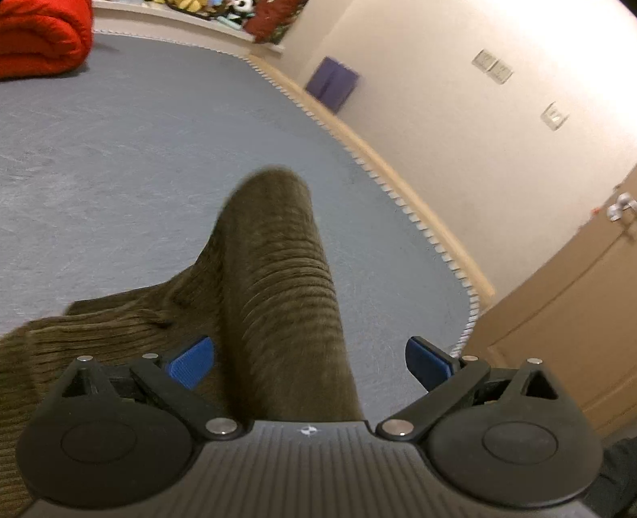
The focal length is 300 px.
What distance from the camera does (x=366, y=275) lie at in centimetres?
54.9

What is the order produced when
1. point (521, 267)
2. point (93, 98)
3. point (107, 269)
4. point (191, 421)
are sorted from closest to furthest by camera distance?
point (191, 421), point (107, 269), point (93, 98), point (521, 267)

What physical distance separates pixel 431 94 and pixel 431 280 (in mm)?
934

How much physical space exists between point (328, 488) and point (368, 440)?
1.7cm

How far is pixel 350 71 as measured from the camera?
4.092ft

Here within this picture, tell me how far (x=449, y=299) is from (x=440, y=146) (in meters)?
0.792

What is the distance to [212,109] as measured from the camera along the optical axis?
68.0cm

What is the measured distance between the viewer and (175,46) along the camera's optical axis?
0.931m

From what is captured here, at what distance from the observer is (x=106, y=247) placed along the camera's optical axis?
0.285 metres

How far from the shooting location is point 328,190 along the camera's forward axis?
0.702 m

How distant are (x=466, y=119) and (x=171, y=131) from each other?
3.737 ft

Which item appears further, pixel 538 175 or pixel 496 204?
pixel 496 204

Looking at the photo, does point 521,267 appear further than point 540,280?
Yes

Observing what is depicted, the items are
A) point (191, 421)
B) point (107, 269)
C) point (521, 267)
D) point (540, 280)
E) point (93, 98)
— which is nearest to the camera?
point (191, 421)

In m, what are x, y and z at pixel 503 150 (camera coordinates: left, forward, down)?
(-0.764, 1.004, -0.448)

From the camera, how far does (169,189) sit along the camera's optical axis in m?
0.408

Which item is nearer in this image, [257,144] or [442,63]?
[257,144]

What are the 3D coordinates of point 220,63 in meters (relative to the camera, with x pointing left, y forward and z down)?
(0.408, 1.017, -0.825)

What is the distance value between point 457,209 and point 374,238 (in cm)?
73.2

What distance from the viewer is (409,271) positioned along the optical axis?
2.200ft

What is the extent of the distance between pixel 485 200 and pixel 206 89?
113.1cm

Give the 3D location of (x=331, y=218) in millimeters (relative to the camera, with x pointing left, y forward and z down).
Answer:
(-28, 624, -85)

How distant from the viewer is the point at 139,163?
1.326 ft
